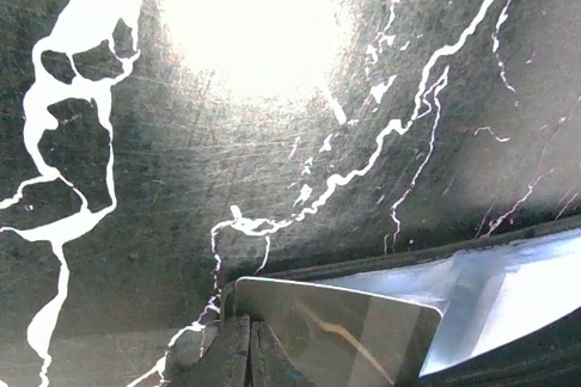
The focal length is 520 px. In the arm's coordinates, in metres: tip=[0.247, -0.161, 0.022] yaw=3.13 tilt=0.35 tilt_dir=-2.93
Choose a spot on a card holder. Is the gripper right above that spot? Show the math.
Card holder: pixel (524, 290)
Going straight down, the gripper lands at: (241, 316)
Offset right in the picture ≈ 0.098 m
Offset up in the picture ≈ -0.012 m (measured parallel to the ground, though from here the point appears above the landing spot)
Picture right, in the arm's axes = (cos(yaw), sin(yaw)) = (cos(3.13), sin(3.13)) = (-1.000, 0.012)
Picture up, in the arm's axes = (-sin(yaw), cos(yaw)) = (-0.012, -1.000)
Move = offset right · picture right + offset up · picture up = 0.098 · (-1.000, 0.012) + (-0.012) · (-0.012, -1.000) = (-0.098, 0.013) m
New position = tip + move = (0.247, -0.161) + (-0.098, 0.013) = (0.149, -0.148) m
Length of the move = √((-0.098)² + 0.013²) = 0.099 m
Lined up (within 0.02 m)? 0.099 ≥ 0.02, so no
